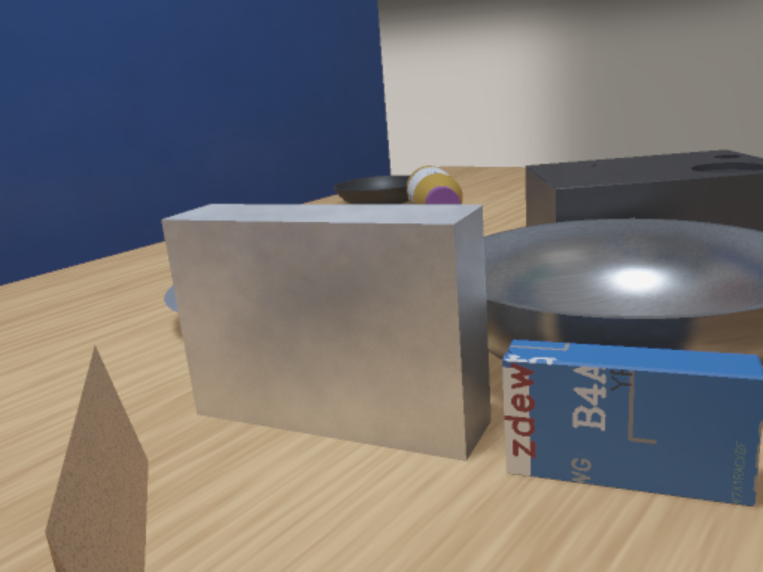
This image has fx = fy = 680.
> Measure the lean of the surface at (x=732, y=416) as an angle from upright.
0 degrees
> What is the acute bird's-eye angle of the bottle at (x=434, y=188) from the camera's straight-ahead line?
3 degrees
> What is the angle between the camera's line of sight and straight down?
73 degrees
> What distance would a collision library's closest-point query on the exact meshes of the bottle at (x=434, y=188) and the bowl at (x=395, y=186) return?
11 mm
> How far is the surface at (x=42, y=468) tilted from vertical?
90 degrees
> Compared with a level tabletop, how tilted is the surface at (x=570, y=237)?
84 degrees
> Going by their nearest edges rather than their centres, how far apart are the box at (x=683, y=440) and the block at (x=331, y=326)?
15 mm
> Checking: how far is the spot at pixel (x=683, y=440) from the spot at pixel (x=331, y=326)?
127 mm
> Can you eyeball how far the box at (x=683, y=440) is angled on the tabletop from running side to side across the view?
21 degrees
